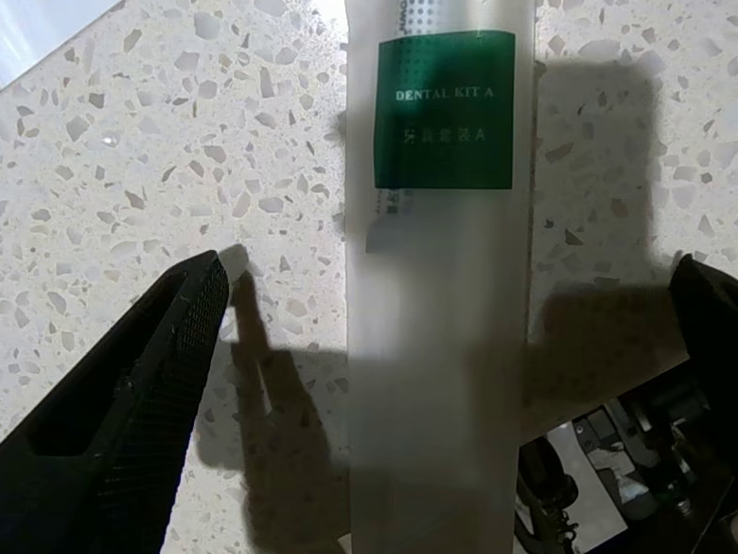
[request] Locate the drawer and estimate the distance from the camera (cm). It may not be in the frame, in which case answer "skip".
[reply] skip
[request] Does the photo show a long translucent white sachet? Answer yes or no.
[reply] yes
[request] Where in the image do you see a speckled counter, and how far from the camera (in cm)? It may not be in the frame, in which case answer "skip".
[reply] (79,196), 14 centimetres
